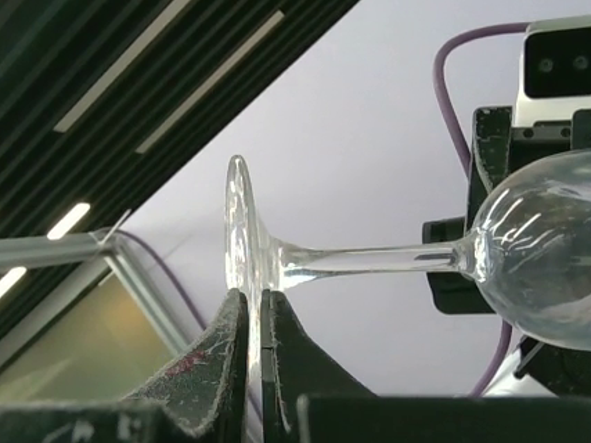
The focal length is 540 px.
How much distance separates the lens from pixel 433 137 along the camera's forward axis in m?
0.729

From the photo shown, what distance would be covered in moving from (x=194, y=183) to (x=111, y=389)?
135.79 inches

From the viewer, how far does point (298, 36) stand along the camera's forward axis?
3.146 m

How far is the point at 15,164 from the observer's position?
96.06 inches

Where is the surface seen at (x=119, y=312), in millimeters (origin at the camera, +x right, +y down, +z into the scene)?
(-1261, 651, 3834)

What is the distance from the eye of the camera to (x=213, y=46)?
8.898 ft

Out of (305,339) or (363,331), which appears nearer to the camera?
(305,339)

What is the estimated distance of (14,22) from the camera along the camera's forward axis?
1808mm

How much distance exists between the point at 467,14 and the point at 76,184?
8.614 ft

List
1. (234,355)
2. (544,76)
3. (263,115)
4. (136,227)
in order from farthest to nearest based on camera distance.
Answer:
1. (136,227)
2. (263,115)
3. (544,76)
4. (234,355)

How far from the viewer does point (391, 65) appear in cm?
74.6

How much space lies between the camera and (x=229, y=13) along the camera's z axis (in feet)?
8.468

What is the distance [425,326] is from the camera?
732mm

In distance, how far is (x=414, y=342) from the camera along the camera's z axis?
73.7 cm

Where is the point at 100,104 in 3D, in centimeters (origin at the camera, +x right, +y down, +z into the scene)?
(-91.3, -54.6, 249.9)

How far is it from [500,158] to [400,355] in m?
0.500

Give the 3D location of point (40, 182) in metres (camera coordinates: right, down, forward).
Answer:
(-1.288, -0.199, 2.687)

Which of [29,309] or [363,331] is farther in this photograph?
[29,309]

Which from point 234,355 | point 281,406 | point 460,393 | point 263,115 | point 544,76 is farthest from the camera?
point 263,115

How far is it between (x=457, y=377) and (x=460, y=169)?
27.4 cm

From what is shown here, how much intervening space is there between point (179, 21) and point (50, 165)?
95.6 cm

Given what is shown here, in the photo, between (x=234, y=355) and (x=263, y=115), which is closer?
(x=234, y=355)

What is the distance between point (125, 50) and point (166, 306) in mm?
1780
